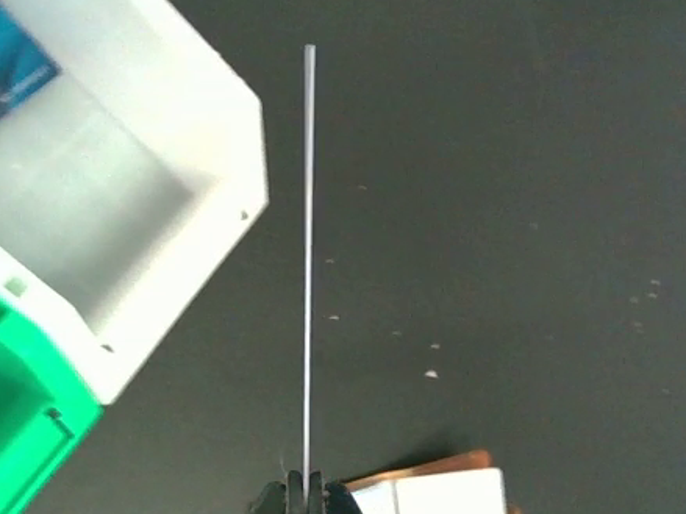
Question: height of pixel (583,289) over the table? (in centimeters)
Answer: roughly 0.0 cm

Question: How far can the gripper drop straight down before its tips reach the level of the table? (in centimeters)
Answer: roughly 19.8 cm

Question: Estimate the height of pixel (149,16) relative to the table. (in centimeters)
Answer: roughly 7.7 cm

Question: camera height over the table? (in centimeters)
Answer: roughly 28.1 cm

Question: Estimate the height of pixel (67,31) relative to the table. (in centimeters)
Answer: roughly 3.1 cm

